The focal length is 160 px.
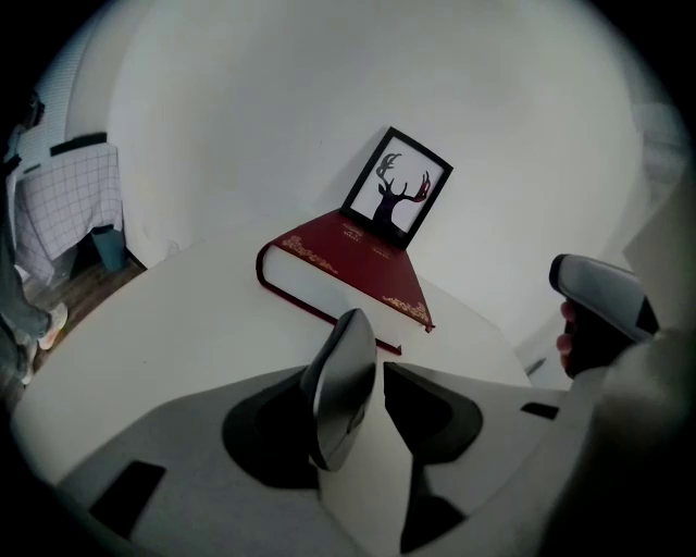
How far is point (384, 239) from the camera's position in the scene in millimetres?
302

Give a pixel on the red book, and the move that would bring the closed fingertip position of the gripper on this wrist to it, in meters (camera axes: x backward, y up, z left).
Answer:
(348,261), offset (-0.053, 0.073, 0.010)

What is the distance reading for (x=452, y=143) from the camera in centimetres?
24.2

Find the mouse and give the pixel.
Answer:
(343, 386)

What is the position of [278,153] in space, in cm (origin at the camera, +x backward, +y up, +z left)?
(-29.4, 28.3, 16.0)

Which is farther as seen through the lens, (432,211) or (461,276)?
(461,276)

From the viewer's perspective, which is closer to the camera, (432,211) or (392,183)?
(392,183)

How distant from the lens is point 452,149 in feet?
0.82

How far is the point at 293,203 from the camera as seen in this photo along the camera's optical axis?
1.150 feet

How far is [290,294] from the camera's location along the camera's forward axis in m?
0.15

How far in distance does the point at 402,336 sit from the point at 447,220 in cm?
30.6

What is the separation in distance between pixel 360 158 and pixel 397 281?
0.27 m

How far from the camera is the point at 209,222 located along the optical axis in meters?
0.39

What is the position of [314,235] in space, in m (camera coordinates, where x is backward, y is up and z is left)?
(-0.173, 0.050, 0.039)

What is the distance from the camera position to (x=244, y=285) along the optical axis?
0.15 meters

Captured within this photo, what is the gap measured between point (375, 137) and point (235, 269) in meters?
0.34

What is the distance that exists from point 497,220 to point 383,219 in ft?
0.95

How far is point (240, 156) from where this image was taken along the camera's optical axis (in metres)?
0.30
